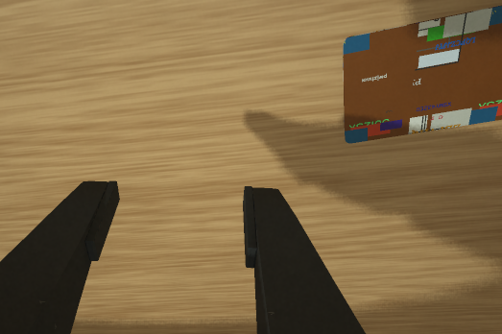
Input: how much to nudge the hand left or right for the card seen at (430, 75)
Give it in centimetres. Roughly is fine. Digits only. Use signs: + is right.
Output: 10
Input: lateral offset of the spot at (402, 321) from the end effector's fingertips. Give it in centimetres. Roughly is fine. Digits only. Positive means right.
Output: 15
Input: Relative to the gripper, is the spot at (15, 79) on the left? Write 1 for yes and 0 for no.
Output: 1
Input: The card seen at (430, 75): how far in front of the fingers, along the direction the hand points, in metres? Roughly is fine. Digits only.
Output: 0.08
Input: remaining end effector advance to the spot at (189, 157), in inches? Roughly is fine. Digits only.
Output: 3
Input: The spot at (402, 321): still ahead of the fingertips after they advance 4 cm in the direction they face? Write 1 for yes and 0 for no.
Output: 1
